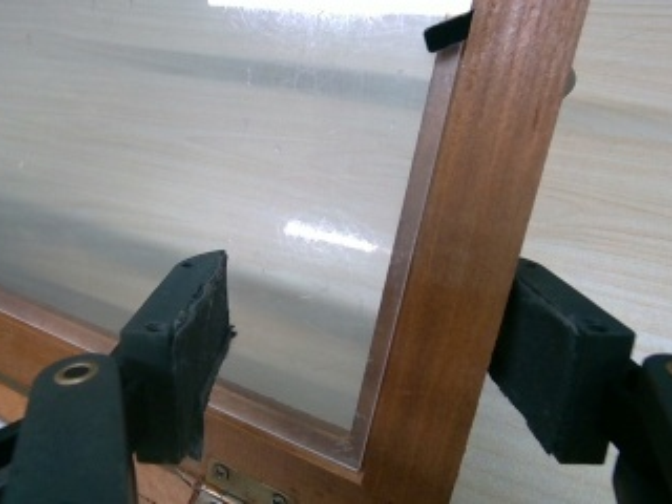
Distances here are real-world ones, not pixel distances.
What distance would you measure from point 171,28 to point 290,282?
24.6 cm

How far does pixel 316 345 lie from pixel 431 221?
0.11 meters

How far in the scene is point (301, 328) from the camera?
0.611 ft

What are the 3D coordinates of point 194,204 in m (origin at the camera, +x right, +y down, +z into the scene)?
(-0.073, -0.024, 0.232)

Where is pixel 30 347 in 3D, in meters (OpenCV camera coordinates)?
(-0.081, 0.025, 0.117)

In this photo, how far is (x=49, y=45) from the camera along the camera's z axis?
34.4 cm

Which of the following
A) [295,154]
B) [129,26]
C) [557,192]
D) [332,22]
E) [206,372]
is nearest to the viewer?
[206,372]

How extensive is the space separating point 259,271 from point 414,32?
0.622 ft

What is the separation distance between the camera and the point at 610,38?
0.26 m

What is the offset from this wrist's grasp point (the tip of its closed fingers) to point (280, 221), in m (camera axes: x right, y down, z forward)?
(-0.030, -0.021, 0.106)

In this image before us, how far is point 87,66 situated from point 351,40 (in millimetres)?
191

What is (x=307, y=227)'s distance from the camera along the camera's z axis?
0.21m

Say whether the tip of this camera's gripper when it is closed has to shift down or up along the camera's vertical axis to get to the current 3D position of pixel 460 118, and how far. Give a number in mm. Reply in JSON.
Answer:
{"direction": "up", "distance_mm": 29}

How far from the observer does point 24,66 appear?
0.33 meters

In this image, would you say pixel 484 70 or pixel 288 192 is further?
pixel 288 192

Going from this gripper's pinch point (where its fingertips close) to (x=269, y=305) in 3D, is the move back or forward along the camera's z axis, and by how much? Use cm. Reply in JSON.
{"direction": "forward", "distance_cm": 8.1}

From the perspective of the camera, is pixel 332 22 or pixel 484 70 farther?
pixel 332 22

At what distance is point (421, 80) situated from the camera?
0.26m

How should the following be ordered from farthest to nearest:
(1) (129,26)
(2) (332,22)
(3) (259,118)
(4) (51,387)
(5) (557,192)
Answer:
(1) (129,26), (2) (332,22), (3) (259,118), (5) (557,192), (4) (51,387)

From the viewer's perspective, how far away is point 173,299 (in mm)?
76

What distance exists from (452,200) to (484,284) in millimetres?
15

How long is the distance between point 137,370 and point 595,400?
69 millimetres

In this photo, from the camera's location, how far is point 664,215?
0.642 ft

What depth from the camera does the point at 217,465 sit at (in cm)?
9.5

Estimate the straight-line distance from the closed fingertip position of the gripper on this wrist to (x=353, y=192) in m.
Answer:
0.12

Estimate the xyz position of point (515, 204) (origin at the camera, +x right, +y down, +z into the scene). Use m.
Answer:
(0.029, -0.008, 0.077)

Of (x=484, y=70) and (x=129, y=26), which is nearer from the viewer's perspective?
(x=484, y=70)
